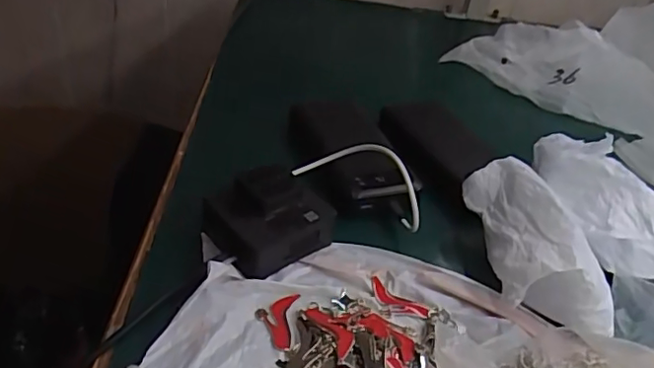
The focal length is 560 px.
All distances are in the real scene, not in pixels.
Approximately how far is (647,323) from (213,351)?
11.33 inches

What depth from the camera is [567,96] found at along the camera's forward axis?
0.677 metres

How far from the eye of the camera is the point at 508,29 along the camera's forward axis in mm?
749

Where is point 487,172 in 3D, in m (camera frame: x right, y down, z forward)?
(0.128, -0.010, 0.456)

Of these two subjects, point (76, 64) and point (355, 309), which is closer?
point (355, 309)

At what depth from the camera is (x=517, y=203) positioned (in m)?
0.429

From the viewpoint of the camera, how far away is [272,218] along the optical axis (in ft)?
1.345

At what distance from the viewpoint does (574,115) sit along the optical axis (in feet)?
2.171

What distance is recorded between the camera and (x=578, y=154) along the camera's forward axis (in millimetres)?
466

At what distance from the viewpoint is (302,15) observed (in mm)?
938

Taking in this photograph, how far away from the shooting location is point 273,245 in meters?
0.396

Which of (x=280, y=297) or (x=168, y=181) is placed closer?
(x=280, y=297)

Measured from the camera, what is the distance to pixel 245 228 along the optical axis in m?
0.394

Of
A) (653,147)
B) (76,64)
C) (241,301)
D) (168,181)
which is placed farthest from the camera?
(76,64)

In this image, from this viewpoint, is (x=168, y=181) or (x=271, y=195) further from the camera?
(x=168, y=181)

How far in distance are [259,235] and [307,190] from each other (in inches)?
2.14

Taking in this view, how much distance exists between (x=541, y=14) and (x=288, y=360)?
93.0 cm

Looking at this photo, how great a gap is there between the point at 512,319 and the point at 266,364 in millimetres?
172

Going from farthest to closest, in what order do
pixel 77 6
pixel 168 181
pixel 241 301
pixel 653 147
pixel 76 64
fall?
pixel 76 64, pixel 77 6, pixel 653 147, pixel 168 181, pixel 241 301

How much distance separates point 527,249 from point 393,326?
0.342 feet

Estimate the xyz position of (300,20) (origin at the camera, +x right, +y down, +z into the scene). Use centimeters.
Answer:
(-4.5, -27.7, 94.7)

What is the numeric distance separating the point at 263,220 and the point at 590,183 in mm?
256

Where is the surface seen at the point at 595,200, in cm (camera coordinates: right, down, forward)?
(20.7, 1.3, 44.4)
